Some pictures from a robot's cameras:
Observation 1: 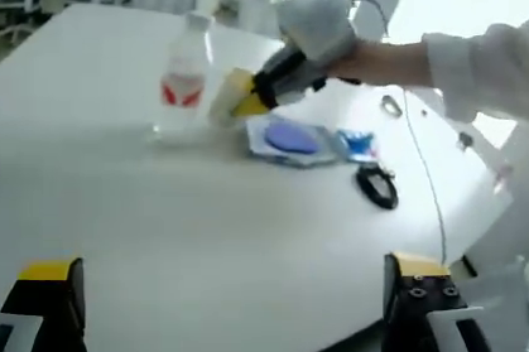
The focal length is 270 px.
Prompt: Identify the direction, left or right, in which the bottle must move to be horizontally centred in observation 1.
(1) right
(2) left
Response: 1

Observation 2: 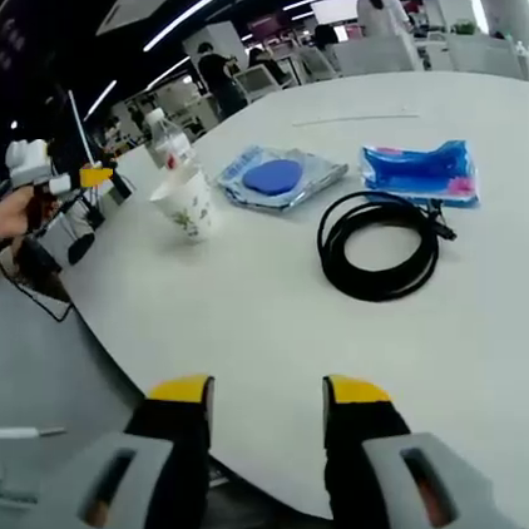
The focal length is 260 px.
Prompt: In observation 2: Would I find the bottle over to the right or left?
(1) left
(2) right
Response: 1

